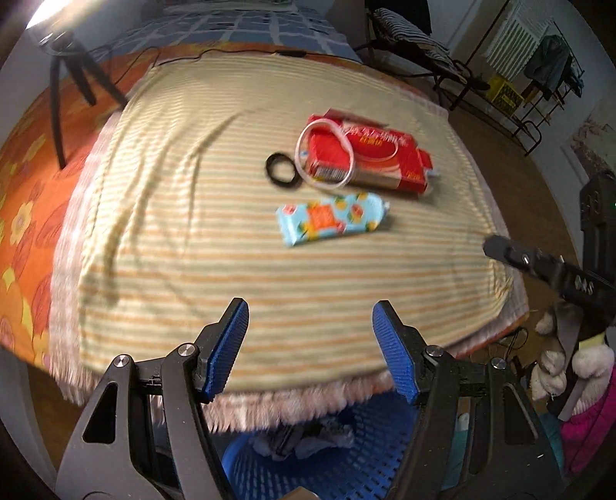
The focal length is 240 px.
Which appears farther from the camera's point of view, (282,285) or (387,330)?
(282,285)

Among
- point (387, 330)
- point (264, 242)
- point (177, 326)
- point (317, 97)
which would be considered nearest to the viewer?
point (387, 330)

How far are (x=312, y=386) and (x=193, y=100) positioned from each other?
344 millimetres

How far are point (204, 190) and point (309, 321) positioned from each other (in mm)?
145

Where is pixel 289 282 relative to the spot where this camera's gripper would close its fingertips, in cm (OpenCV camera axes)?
(-1.4, -0.4, 5.5)

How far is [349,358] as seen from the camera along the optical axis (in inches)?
6.75

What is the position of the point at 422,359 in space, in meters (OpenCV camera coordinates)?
(0.041, 0.041, 0.070)

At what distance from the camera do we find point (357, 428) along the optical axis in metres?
0.339

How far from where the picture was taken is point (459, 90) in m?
1.520

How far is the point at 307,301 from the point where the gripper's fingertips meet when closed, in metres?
0.053

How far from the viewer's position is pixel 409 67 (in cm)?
145.3

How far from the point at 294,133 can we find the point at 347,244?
145mm

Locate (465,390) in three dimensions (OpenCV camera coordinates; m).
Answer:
(0.055, 0.052, 0.058)

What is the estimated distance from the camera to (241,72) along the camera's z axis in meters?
0.290

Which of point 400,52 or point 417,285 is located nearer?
point 417,285

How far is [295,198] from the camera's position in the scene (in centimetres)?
21.8

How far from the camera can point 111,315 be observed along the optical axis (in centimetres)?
13.3

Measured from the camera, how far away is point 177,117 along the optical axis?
8.81 inches

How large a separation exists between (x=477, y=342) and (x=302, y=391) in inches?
8.65

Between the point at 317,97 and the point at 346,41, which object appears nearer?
the point at 317,97

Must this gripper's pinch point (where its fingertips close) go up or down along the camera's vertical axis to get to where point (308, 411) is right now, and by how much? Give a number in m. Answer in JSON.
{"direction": "down", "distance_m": 0.094}

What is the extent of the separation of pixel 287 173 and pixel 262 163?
0.027m

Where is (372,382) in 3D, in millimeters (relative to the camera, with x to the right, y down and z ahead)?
(55, 118, 171)

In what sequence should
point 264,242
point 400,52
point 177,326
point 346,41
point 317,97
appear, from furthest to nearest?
point 400,52 > point 346,41 > point 317,97 > point 264,242 > point 177,326

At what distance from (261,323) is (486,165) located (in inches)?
63.82

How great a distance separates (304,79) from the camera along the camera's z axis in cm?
31.8

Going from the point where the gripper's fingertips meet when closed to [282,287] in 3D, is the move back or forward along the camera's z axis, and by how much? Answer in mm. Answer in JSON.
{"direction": "forward", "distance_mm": 52}
